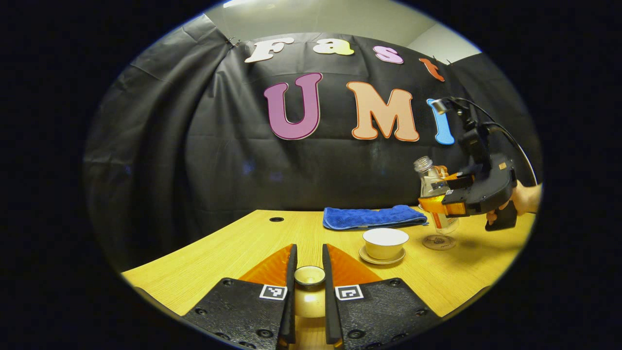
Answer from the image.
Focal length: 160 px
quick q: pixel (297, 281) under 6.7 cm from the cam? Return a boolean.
False
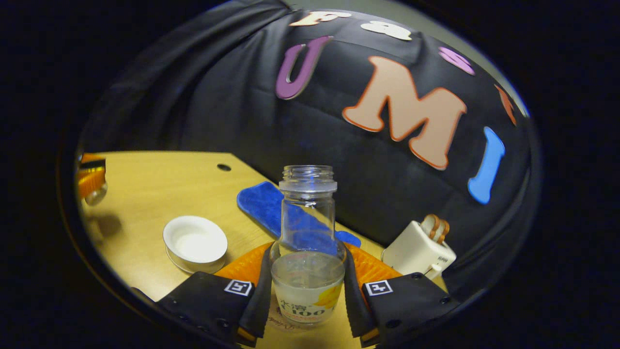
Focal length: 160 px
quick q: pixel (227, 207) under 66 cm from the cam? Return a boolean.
True
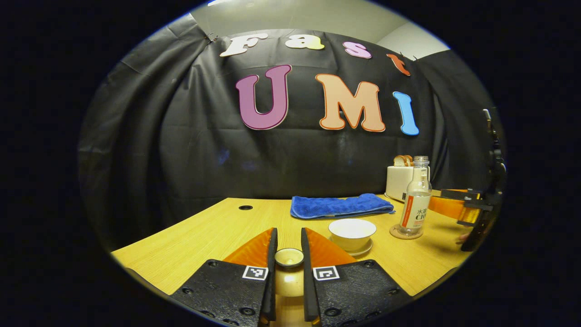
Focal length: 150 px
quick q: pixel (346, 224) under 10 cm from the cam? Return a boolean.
False
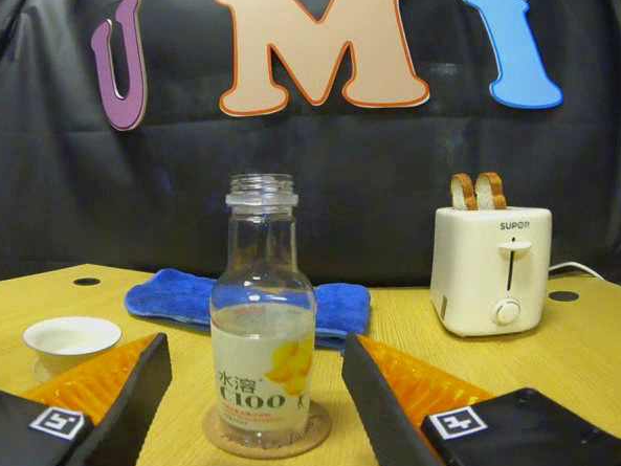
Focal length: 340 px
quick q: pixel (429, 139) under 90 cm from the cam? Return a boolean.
True
